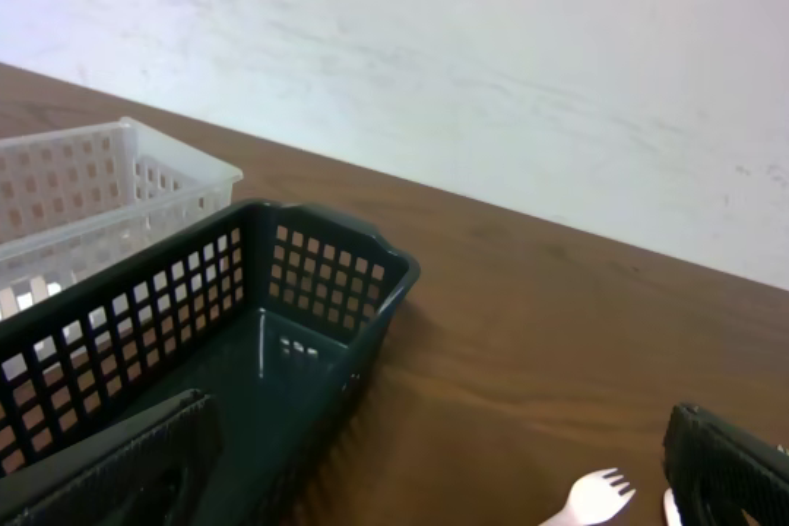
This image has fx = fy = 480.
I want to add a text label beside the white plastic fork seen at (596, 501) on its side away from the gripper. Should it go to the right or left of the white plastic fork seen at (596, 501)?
Right
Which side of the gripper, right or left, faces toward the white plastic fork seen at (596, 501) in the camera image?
Right
